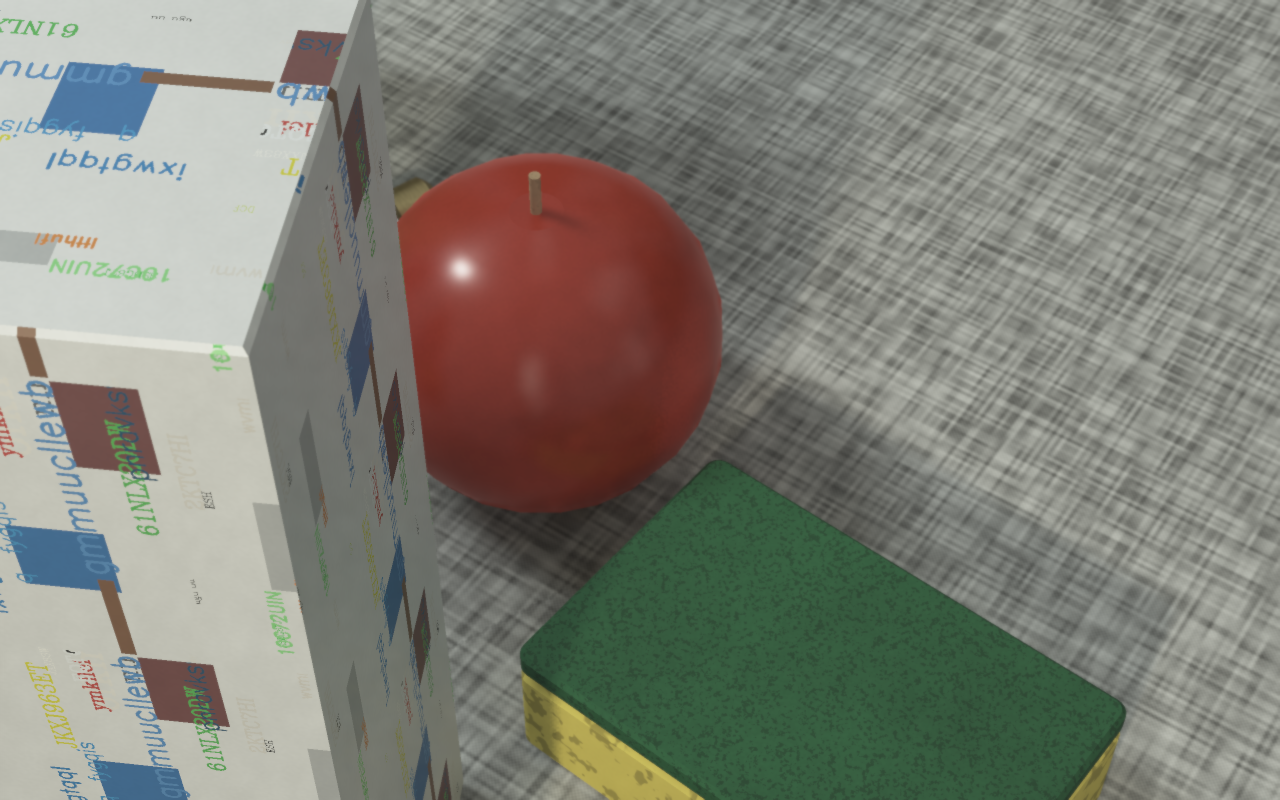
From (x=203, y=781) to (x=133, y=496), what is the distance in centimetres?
6.8

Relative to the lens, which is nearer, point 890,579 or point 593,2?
point 890,579

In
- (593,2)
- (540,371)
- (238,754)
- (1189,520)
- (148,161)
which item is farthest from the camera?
(593,2)

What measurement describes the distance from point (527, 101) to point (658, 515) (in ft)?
0.59

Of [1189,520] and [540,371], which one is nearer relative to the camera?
[540,371]

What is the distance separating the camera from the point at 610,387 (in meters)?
0.43

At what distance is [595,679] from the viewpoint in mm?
407

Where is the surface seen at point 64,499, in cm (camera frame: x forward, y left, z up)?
(25.6, 7.2, -1.2)

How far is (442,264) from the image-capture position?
431 millimetres

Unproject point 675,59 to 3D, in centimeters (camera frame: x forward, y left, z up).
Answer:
(58.5, -1.0, 9.7)

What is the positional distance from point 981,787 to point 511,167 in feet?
0.54

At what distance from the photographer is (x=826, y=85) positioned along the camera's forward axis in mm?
578

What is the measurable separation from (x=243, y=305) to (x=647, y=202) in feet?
0.72

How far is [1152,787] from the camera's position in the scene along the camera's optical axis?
42.9 cm

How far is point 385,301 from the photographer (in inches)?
11.98

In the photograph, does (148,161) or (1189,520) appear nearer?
(148,161)

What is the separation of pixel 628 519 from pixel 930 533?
7.0 centimetres

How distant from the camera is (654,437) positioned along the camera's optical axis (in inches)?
17.36

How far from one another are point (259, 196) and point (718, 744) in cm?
18.6

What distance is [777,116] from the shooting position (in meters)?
0.57

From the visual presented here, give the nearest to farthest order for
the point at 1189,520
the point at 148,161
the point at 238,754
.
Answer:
the point at 148,161, the point at 238,754, the point at 1189,520

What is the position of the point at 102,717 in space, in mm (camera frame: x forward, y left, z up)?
(295, 77, -46)

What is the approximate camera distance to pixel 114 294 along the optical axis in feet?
0.78
